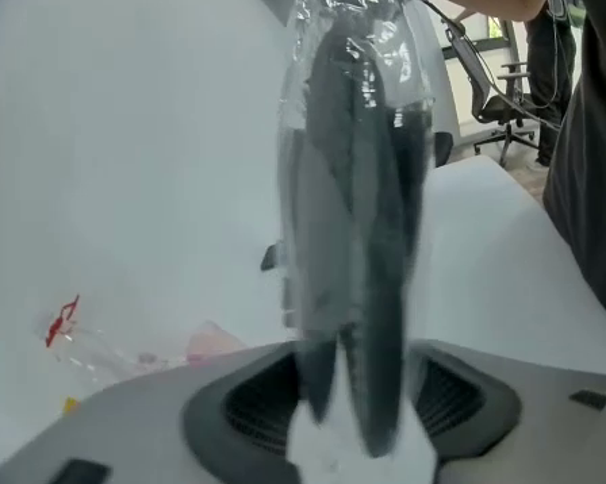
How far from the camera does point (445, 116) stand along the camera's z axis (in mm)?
1501

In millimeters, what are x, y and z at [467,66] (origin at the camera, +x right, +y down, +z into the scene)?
(1138, -1363, 922)

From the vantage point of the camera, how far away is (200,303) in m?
0.367

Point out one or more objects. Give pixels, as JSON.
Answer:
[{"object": "bagged footwear", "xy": [353, 210]}]

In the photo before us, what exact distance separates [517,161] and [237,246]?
2.272m

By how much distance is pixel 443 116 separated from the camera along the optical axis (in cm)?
149.4

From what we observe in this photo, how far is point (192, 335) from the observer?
32.9cm

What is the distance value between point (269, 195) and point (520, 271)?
0.638m

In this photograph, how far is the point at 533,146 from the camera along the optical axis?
970mm

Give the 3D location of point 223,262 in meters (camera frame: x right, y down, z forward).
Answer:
(-0.170, 0.044, 0.441)

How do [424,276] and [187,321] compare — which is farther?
[187,321]

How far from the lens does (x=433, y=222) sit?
0.313 m

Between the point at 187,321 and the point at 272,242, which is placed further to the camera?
the point at 272,242

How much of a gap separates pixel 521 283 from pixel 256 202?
604 millimetres

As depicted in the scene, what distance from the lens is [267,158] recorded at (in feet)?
2.234

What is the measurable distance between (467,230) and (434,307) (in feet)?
0.480

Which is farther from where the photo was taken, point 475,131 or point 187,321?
point 475,131

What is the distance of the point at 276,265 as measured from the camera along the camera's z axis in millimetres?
510
